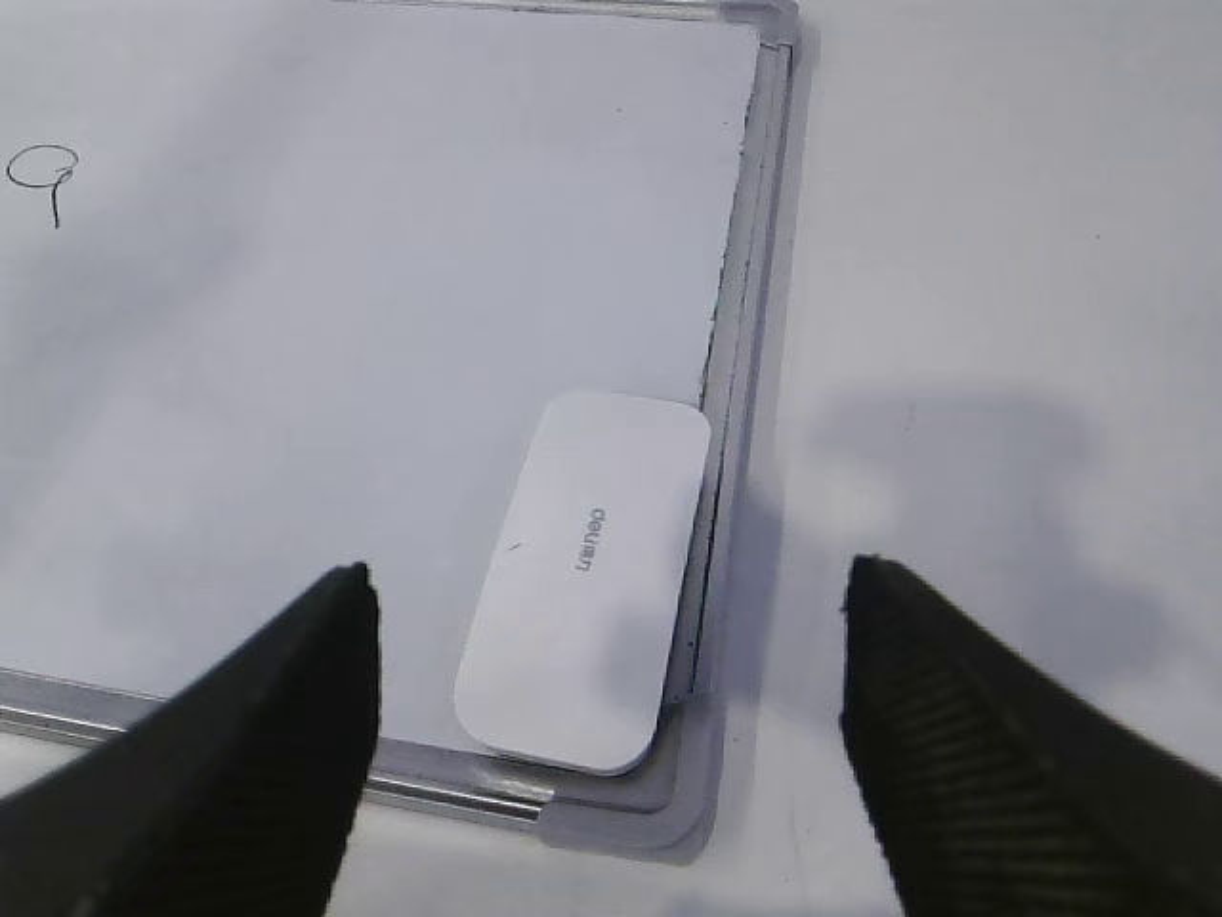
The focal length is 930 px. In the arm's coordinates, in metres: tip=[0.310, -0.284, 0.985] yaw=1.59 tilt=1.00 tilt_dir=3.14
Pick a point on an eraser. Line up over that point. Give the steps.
Eraser: pixel (583, 579)
Going straight down, the gripper lands at: (576, 867)
Error right in the picture ≈ 0.002 m
Error up in the picture ≈ 0.086 m
Picture right, in the arm's axes = (cos(yaw), sin(yaw)) = (cos(1.59), sin(1.59)) = (-0.019, 1.000)
Picture up, in the arm's axes = (-sin(yaw), cos(yaw)) = (-1.000, -0.019)
Move = error right · picture right + error up · picture up = 0.002 · (-0.019, 1.000) + 0.086 · (-1.000, -0.019) = (-0.086, 0.000) m
Goal = tip + move = (0.310, -0.284) + (-0.086, 0.000) = (0.224, -0.284) m
Distance to move = √((-0.086)² + 0.000²) = 0.086 m
Lined up before moving (within 0.02 m)? 0.086 ≥ 0.02, so no
